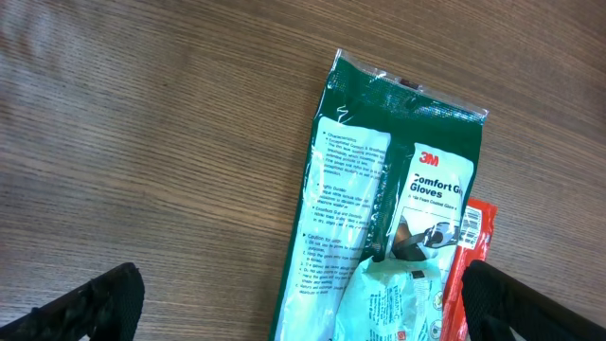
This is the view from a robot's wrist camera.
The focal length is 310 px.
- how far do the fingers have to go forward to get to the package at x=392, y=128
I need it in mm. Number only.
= 134
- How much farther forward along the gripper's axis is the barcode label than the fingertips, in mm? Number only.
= 128
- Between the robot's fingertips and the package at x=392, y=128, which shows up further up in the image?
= The package at x=392, y=128
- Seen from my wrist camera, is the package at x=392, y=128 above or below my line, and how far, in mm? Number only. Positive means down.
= -5
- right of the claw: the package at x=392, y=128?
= Yes
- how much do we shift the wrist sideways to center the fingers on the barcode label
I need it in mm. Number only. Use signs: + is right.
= +130
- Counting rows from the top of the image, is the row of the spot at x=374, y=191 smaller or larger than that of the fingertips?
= Smaller
